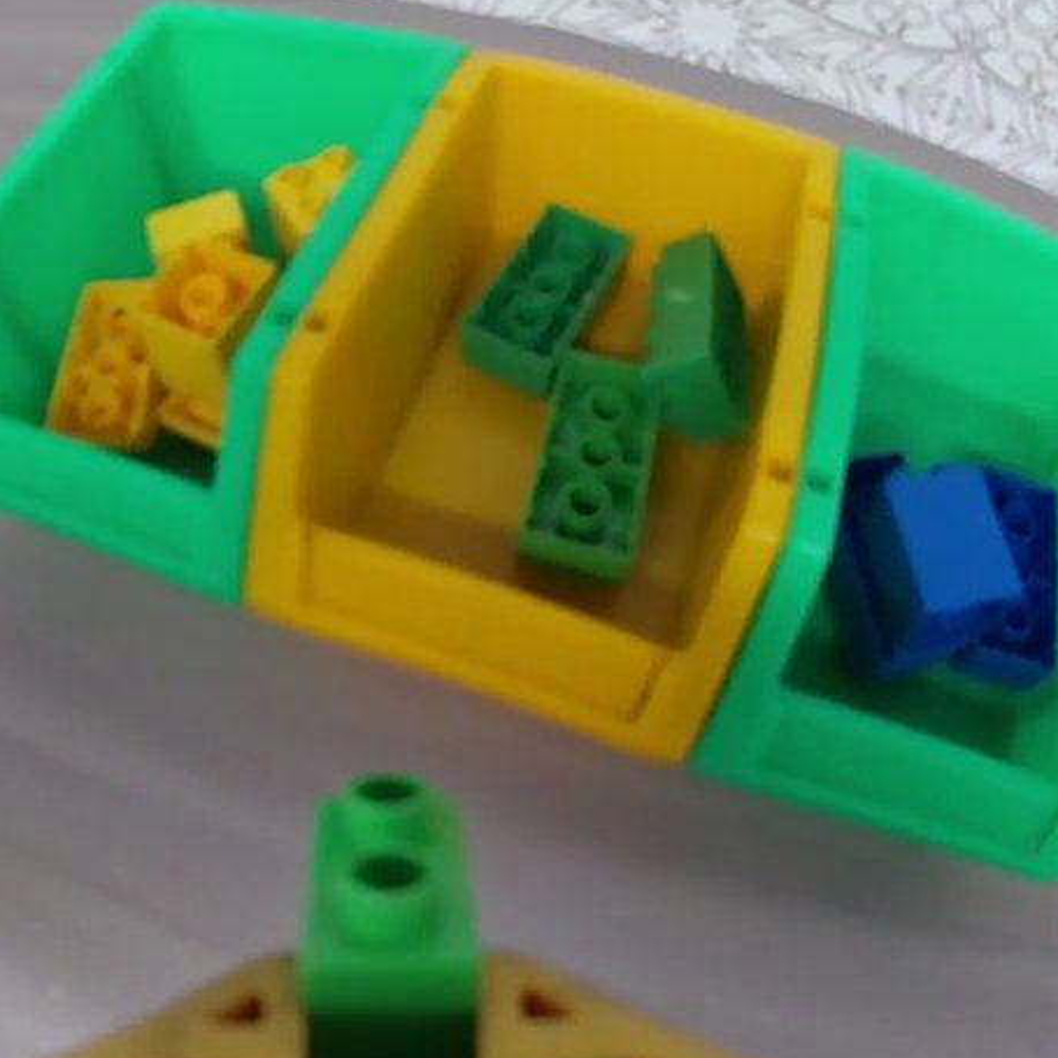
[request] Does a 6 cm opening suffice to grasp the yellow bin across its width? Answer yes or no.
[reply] no
